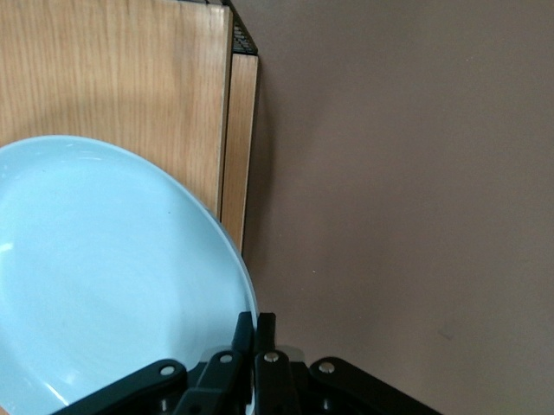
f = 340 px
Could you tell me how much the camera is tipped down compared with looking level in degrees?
72 degrees

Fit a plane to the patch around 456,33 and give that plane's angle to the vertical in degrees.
90 degrees

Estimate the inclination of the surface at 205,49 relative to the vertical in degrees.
90 degrees

